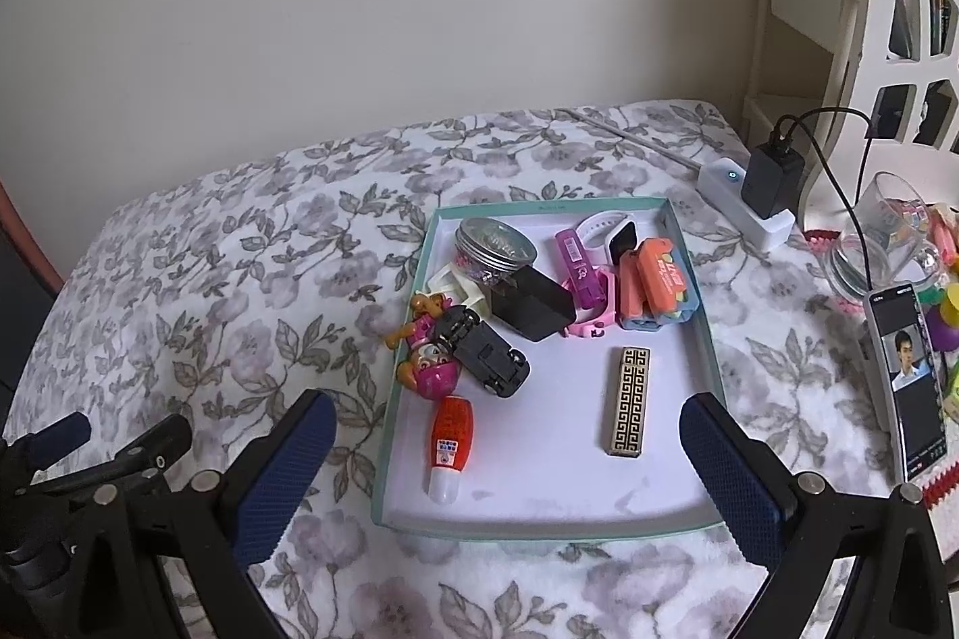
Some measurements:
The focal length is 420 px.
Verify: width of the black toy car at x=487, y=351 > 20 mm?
Yep

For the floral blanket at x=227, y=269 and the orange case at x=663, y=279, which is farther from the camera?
The floral blanket

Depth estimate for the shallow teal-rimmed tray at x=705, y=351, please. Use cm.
28.4 cm

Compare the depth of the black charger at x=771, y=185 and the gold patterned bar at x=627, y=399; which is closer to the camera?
The gold patterned bar

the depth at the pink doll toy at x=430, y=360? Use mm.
290 mm

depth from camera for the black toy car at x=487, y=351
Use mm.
288 mm

